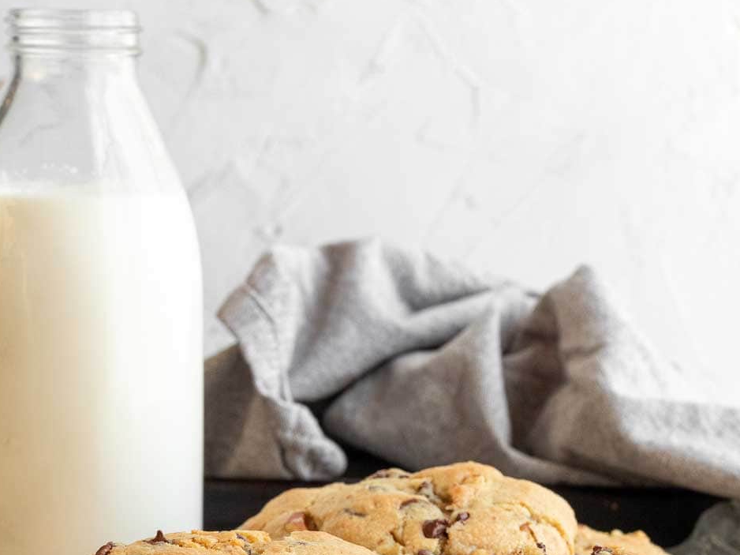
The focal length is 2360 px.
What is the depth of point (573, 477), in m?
0.859
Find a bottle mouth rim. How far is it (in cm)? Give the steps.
Pixel: (72, 29)
Endpoints: (7, 28), (140, 31)
Size in the image = sqrt((140 - 7)^2 + (31 - 28)^2) = 133 px
Real size: about 3.9 cm
Distance = focal length * real size / size in the image = 2360 * 3.9 / 133 = 69.2 cm
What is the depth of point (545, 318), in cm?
91.7
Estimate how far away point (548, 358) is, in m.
0.913
